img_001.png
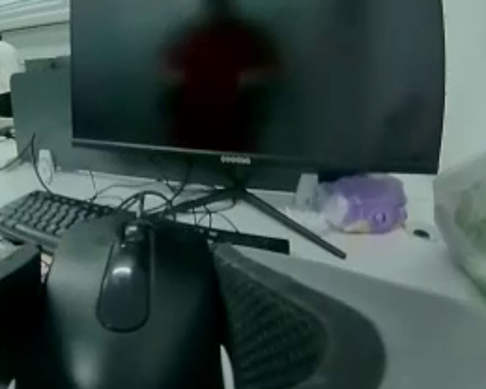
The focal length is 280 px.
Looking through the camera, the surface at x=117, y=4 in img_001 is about 0.361 m away.
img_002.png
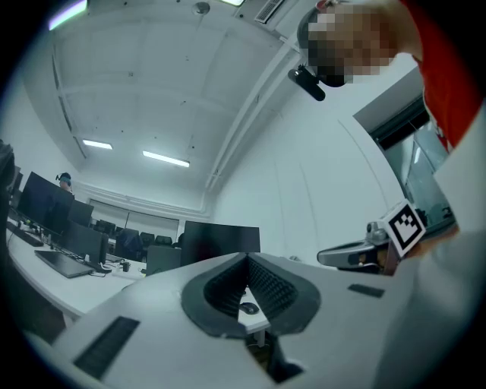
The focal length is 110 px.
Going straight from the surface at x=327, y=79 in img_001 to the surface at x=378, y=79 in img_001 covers 0.075 m.
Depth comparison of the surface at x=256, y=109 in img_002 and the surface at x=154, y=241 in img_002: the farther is the surface at x=154, y=241 in img_002.
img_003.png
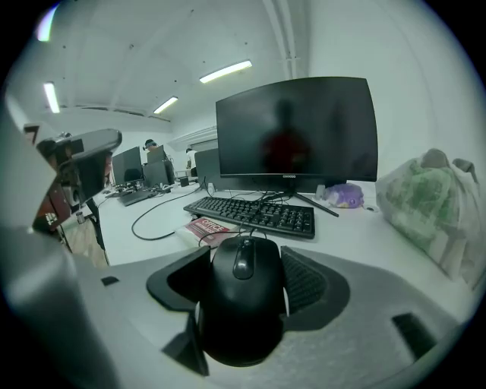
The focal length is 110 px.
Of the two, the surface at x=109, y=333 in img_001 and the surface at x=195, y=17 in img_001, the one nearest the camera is the surface at x=109, y=333 in img_001.
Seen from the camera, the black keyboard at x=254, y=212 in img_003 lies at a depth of 0.322 m.
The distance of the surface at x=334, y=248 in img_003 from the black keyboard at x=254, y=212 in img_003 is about 0.217 m.
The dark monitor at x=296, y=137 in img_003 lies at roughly 0.350 m from the camera.
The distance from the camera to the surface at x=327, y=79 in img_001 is 0.404 m.
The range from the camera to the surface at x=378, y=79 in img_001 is 0.401 m.
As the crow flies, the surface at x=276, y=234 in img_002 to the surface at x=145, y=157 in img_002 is 4.322 m.
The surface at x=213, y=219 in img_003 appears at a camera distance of 0.339 m.
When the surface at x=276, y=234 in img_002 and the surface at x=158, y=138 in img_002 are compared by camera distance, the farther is the surface at x=158, y=138 in img_002.
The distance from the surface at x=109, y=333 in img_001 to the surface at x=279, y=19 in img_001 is 0.422 m.
